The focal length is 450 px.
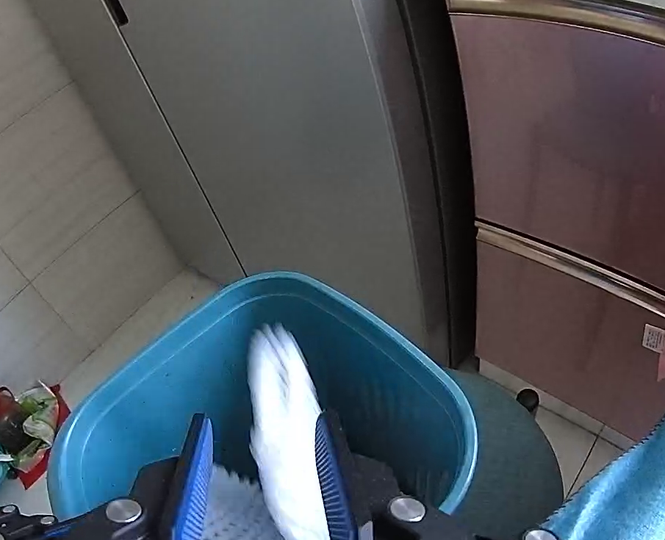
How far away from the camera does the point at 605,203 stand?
0.464 meters

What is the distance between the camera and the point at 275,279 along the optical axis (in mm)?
273

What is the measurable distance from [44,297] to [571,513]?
138.9cm

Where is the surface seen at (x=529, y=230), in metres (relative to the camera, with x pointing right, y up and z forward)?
(0.270, 0.058, 0.576)

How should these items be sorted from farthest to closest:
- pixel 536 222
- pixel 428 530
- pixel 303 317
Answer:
pixel 536 222 > pixel 303 317 > pixel 428 530

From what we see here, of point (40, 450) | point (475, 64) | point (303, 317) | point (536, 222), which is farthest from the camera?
point (40, 450)

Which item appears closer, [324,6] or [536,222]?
[324,6]

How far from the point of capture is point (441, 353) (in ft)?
2.721

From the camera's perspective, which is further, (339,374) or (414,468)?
(339,374)

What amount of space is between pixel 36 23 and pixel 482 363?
1.352 m

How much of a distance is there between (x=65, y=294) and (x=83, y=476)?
118.1 cm

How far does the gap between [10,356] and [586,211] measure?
1.452 m

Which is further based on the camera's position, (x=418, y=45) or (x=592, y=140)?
(x=418, y=45)

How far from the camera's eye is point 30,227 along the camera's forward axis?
41.58 inches

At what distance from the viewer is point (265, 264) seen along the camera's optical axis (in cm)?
100.1

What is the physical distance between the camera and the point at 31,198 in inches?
40.72

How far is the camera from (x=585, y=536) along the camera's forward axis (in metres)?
0.101

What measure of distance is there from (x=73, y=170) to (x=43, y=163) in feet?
0.315

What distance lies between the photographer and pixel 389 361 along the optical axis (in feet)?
0.748

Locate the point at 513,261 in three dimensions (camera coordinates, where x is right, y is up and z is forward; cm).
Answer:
(26.8, 1.7, 62.8)

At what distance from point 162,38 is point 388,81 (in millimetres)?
409

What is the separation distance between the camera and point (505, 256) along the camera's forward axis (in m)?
0.631

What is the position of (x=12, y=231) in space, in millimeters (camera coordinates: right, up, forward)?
(-871, 131, 1016)
